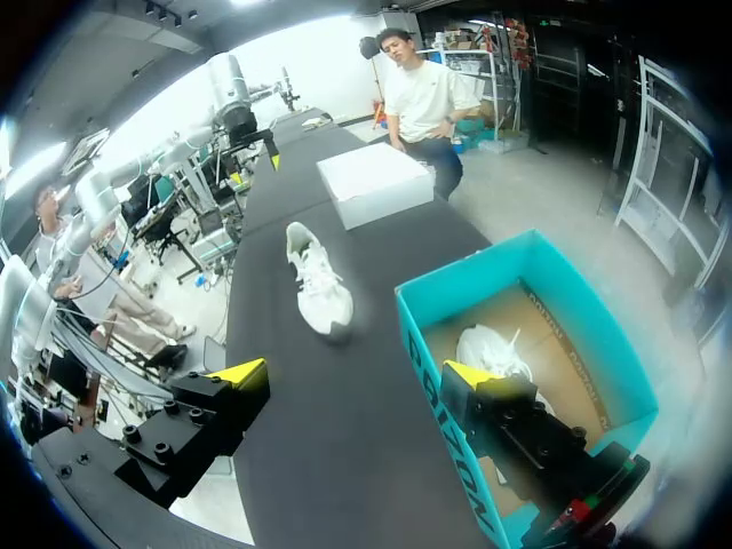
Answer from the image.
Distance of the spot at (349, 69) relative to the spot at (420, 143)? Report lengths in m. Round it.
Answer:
3.78 metres
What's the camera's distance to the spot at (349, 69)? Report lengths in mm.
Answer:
3364 millimetres
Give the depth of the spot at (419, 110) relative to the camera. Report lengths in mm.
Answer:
1203 millimetres
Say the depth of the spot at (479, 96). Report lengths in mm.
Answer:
2267 millimetres
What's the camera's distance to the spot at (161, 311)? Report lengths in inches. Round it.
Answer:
56 inches
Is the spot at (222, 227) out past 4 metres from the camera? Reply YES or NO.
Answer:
NO
